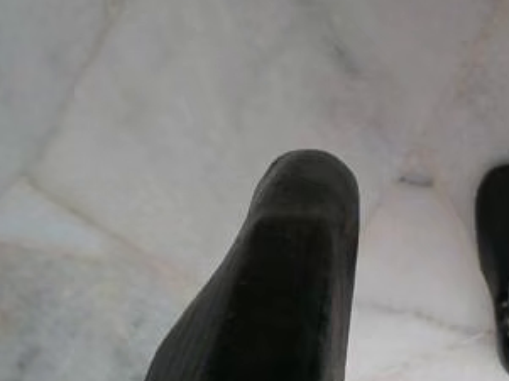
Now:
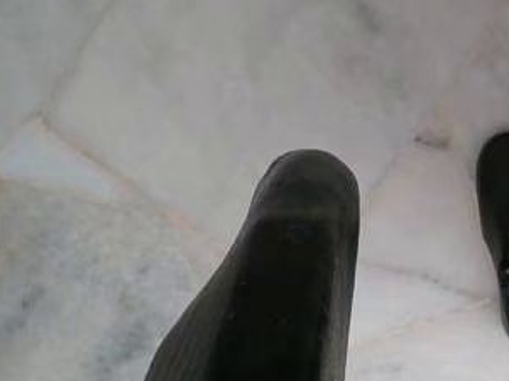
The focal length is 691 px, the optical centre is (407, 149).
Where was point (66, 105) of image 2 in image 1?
[52, 164]
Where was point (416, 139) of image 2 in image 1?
[402, 179]
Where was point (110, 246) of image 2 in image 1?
[103, 301]
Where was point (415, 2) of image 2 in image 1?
[391, 44]
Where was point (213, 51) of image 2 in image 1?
[195, 103]
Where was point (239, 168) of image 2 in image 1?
[227, 217]
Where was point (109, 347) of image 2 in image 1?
out of view
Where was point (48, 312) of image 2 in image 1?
[44, 371]
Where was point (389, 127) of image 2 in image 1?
[373, 169]
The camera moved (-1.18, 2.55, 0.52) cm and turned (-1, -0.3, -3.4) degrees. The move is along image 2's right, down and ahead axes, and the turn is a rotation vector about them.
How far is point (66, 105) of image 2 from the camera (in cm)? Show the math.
Match in image 1: (52, 164)
Lens distortion: small
With the camera's turn undone = (52, 164) rotated by (1, 0.3, 3.4) degrees = (57, 131)
Shift in y = 131 - 105 = 26 px
Pixels from centre = 131 - 149 = -18 px
Depth = (focal length · move down - pixels from centre · move ahead) / shift = (691 · 2.55 - (-18) · 0.52) / 26 = (1762.05 - (-9.36)) / 26 = 1771.41 / 26 = 68.1 cm
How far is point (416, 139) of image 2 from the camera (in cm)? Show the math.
Match in image 1: (402, 179)
Lens distortion: small
With the camera's turn undone = (402, 179) rotated by (1, 0.3, 3.4) degrees = (404, 167)
Shift in y = 167 - 139 = 28 px
Pixels from centre = 167 - 149 = 18 px
Depth = (focal length · move down - pixels from centre · move ahead) / shift = (691 · 2.55 - 18 · 0.52) / 28 = (1762.05 - 9.36) / 28 = 1752.69 / 28 = 62.6 cm
